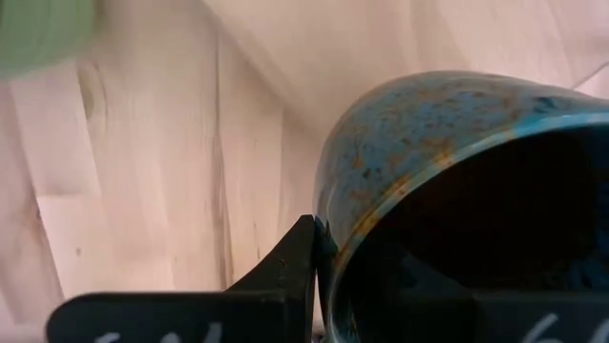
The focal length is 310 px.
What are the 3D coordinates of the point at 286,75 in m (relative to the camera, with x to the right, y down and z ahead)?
(-0.010, -0.059, 0.186)

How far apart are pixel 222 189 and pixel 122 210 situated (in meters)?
0.080

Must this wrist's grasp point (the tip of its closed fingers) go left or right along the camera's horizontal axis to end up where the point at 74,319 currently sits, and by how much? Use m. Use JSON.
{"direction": "left", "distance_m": 0.037}

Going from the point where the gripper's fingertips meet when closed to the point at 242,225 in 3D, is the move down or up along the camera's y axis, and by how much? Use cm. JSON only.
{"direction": "down", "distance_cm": 2.5}

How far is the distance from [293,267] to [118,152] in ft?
0.691

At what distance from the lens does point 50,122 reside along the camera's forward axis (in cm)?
21.1

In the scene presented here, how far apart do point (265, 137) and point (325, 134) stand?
0.056m

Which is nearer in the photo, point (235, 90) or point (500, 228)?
point (500, 228)

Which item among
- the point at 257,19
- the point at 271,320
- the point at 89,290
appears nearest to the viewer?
the point at 271,320

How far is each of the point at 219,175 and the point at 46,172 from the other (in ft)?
0.404

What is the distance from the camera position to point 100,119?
0.215 metres

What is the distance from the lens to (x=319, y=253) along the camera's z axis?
8.6 centimetres

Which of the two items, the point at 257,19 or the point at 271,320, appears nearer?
the point at 271,320

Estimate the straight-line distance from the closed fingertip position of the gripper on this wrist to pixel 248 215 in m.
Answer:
0.163

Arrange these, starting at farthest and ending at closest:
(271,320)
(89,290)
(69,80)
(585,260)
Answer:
(89,290), (69,80), (585,260), (271,320)

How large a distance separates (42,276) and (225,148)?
0.189 meters

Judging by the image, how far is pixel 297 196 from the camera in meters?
0.262

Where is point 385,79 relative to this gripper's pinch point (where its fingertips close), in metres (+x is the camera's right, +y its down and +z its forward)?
(0.042, -0.079, 0.087)

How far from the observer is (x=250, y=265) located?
0.281 meters

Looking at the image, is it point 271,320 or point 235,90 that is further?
point 235,90

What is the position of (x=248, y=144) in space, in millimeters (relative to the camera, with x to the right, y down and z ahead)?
(-42, -23, 239)

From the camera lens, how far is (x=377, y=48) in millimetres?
187

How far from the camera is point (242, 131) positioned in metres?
0.234

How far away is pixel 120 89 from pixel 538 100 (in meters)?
0.231

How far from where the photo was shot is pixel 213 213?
0.256 metres

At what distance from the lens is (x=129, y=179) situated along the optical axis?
0.769 feet

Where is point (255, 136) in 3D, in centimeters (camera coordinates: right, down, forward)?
(-3.6, -2.9, 23.7)
